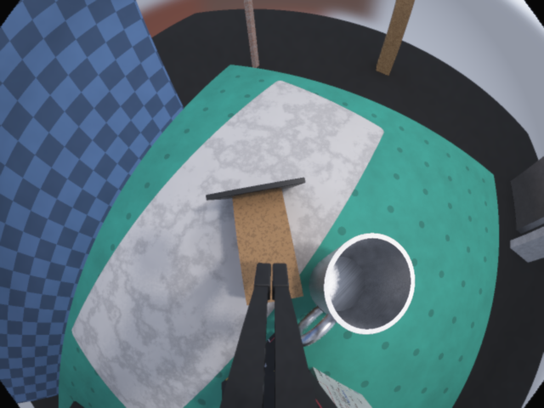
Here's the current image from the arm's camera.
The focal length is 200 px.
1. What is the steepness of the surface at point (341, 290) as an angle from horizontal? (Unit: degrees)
about 0°
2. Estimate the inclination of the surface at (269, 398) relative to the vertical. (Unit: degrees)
about 20°
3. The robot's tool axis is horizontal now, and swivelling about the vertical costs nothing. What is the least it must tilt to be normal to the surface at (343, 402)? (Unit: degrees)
about 0°
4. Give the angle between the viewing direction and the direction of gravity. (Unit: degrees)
about 22°
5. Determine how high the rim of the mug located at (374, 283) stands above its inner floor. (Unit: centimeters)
about 9 centimeters
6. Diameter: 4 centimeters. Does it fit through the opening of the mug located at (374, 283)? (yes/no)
yes
